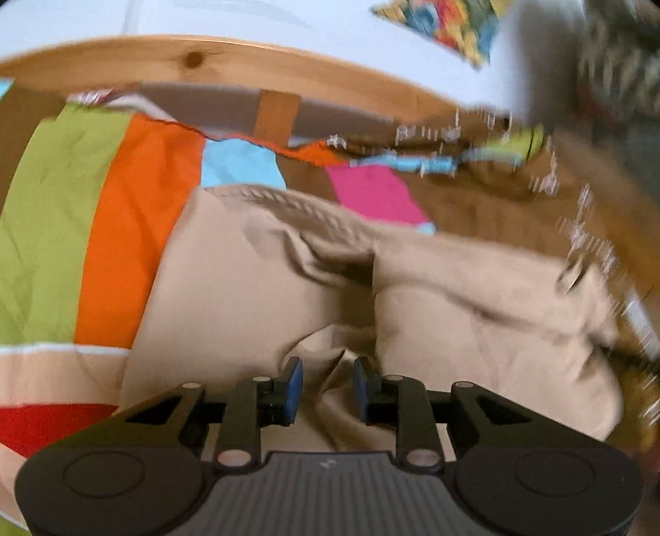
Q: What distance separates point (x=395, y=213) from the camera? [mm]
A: 336 mm
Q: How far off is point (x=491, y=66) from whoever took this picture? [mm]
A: 443 mm
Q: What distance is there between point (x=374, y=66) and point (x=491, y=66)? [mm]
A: 237 mm
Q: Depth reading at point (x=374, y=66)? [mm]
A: 404 mm
